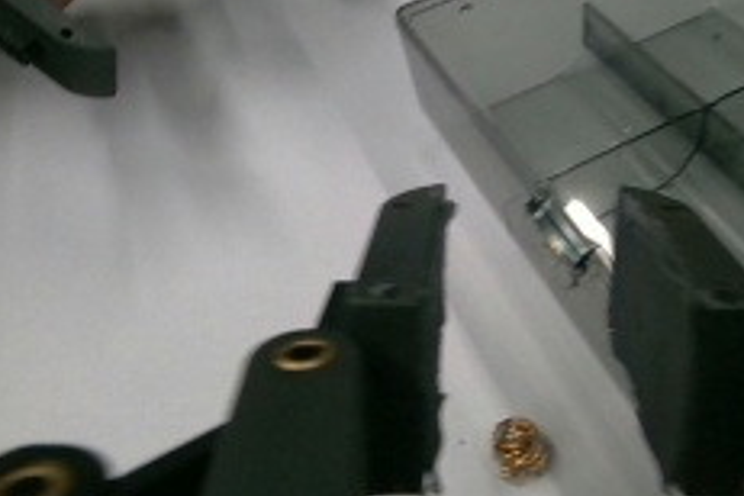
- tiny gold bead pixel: (520, 442)
